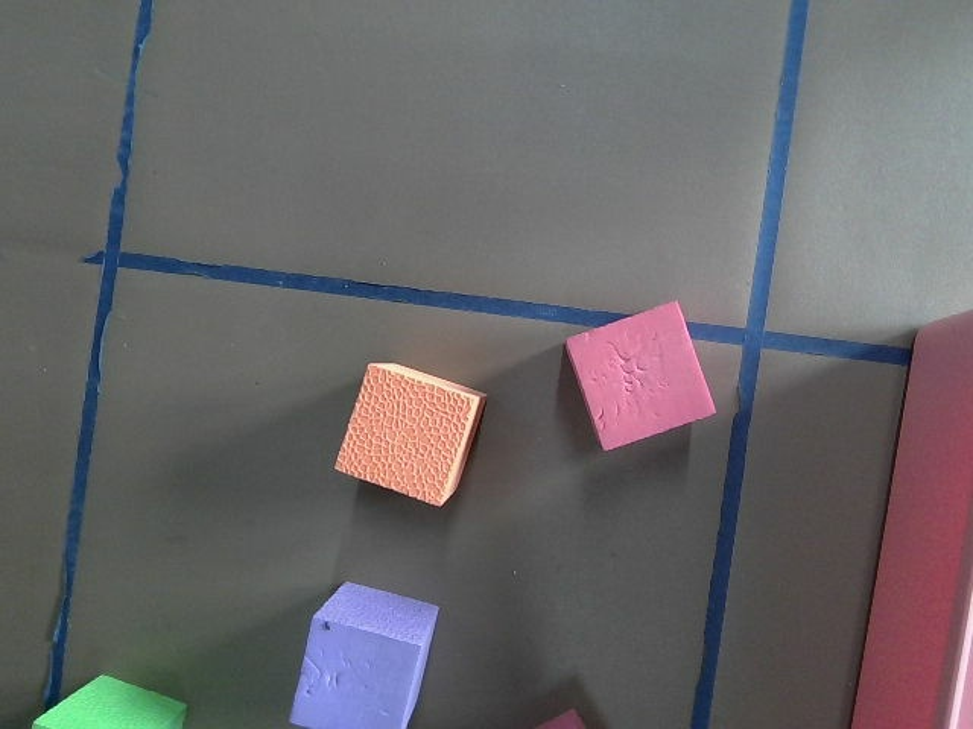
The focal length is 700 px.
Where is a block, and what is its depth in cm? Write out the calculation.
Pixel: (636, 365)
Edges: (620, 319), (659, 431)
Size in pixels = √((659 - 620)² + (431 - 319)²) = 119 px
Physical size ≈ 6.0 cm
Depth = focal length × physical size / size in pixels = 700 × 6.0 / 119 = 35.3 cm
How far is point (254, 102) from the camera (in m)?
0.438
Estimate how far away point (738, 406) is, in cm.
40.9
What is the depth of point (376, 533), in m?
0.429
